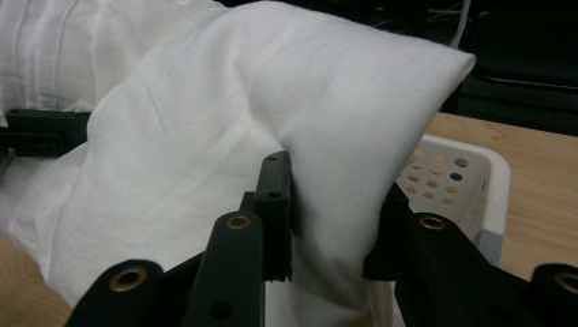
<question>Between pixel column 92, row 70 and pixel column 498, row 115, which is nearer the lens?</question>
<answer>Pixel column 92, row 70</answer>
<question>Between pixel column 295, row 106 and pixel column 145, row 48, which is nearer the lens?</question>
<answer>Pixel column 295, row 106</answer>
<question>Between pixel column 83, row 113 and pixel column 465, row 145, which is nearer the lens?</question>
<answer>Pixel column 83, row 113</answer>
